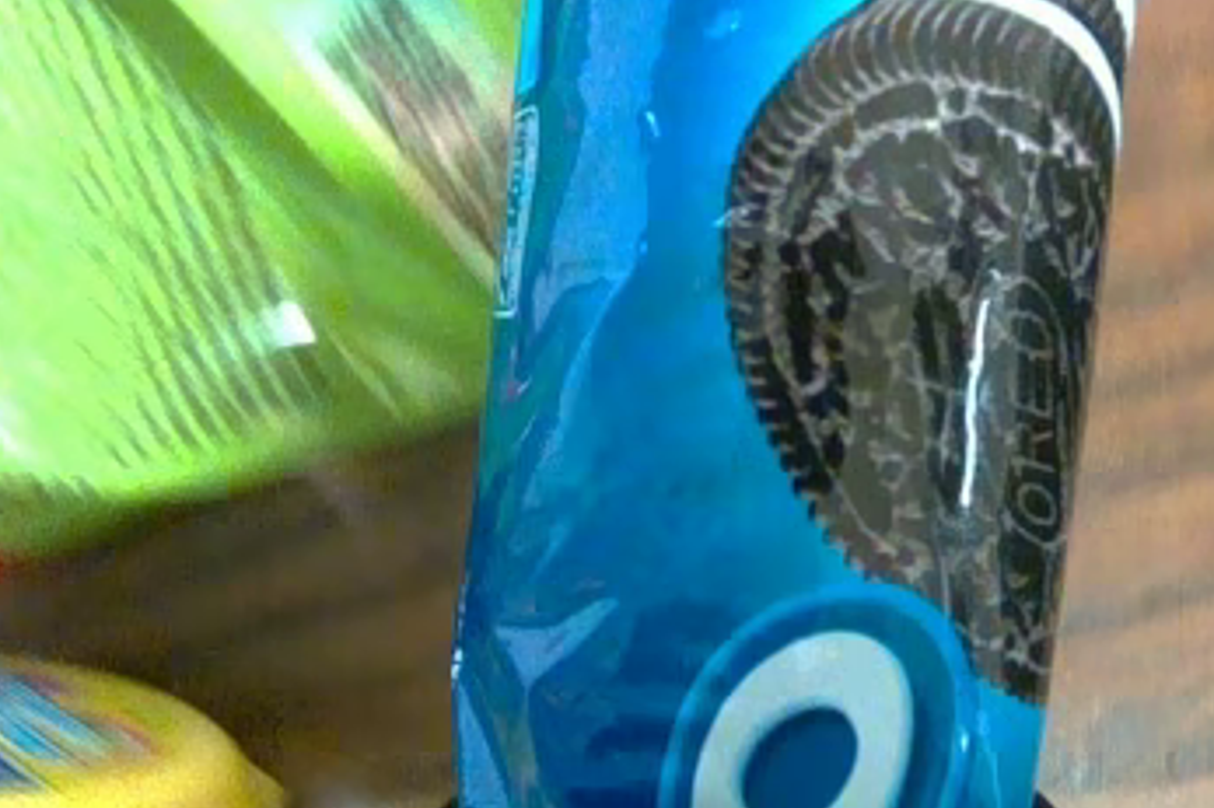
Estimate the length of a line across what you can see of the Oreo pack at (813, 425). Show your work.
Actual span ≈ 3.8 cm
Opposite edges: (487, 392), (1076, 452)
Span in the image = √((1076 - 487)² + (452 - 392)²) = 592 px
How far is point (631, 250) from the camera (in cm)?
6.7
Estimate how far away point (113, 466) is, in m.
0.11
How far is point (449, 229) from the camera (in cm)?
11.3
